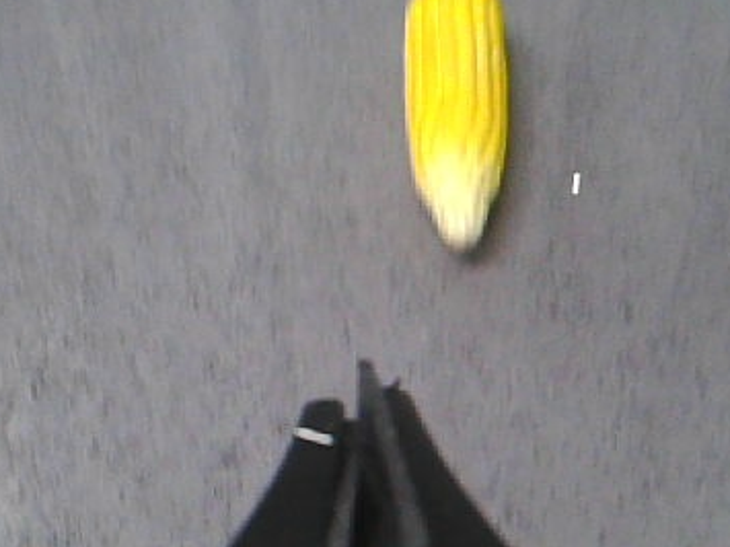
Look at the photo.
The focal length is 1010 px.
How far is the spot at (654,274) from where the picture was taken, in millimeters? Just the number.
428
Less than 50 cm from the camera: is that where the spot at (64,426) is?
yes
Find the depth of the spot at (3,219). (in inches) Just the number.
17.9
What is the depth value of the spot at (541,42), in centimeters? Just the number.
55.1
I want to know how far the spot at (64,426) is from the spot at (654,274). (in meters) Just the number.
0.244
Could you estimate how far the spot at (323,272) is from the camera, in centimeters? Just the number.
43.0
